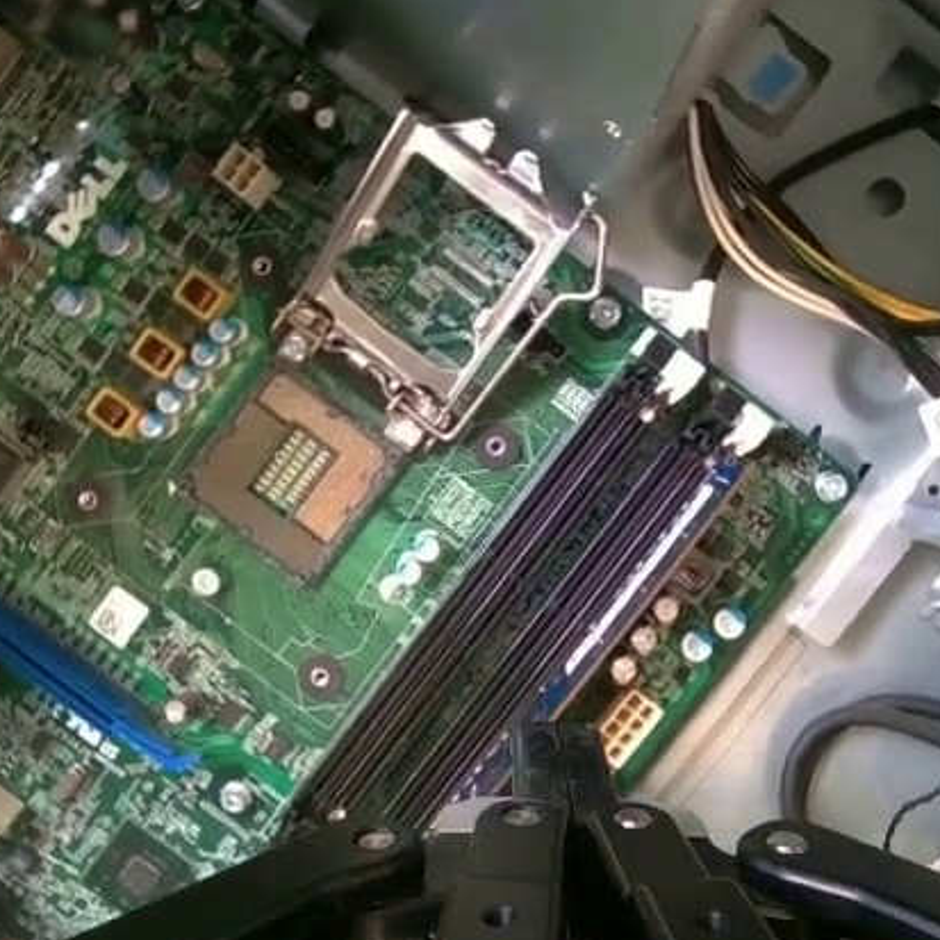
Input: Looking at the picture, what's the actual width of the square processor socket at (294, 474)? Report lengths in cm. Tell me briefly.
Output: About 4.0 centimeters.
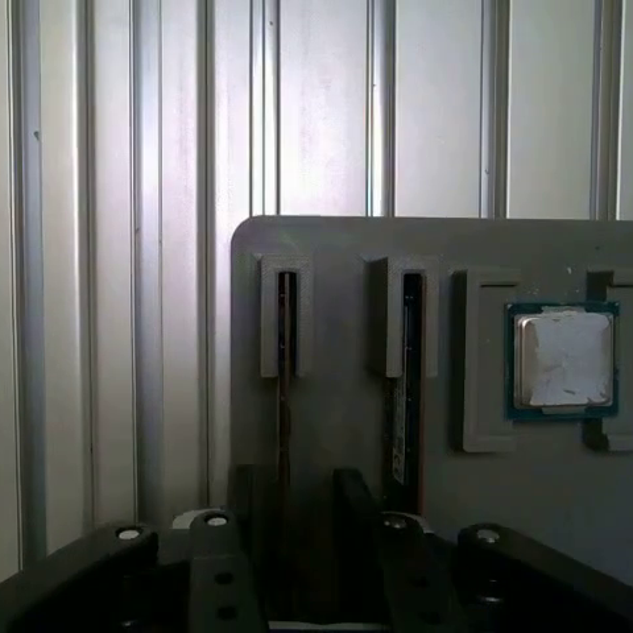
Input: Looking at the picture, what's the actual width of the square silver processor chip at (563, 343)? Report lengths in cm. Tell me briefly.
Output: About 3.2 centimeters.
